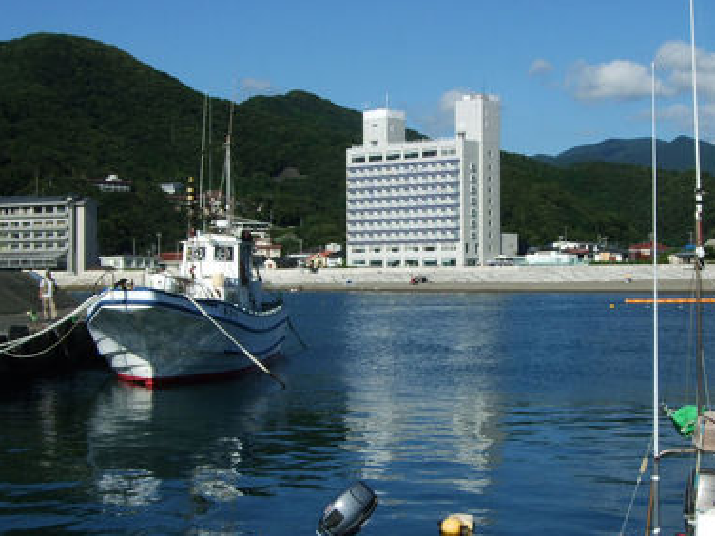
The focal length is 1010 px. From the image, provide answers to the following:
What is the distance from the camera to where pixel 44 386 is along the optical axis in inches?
1538

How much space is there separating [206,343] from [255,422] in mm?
9392

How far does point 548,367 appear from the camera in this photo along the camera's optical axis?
43.4m

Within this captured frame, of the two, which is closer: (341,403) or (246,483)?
(246,483)

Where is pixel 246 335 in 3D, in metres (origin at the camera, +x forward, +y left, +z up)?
(41.43, 4.50, -2.76)

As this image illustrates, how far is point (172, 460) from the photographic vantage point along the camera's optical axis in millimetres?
23790

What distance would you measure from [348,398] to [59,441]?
11120 mm

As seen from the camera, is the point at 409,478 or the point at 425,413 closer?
the point at 409,478

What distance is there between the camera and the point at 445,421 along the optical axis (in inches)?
1147

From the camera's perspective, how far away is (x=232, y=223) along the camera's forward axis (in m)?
48.7

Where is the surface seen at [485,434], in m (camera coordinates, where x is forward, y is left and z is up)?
(26.63, -3.43, -4.45)

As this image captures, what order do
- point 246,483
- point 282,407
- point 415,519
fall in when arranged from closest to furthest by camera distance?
point 415,519 → point 246,483 → point 282,407

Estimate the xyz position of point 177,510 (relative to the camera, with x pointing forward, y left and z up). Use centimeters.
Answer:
(1868, 327, -445)

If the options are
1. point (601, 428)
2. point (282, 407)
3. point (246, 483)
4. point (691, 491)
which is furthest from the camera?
point (282, 407)

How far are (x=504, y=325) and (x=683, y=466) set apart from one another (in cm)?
5141

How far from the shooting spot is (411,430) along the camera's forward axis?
27653 millimetres

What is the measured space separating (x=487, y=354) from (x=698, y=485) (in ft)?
131

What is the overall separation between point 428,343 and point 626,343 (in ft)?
37.2

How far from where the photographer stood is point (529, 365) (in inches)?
1750

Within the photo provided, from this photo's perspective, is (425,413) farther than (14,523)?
Yes

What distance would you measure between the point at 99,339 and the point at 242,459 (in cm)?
1570

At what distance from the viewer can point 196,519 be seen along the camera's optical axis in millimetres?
17898

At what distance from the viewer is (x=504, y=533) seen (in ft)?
54.6
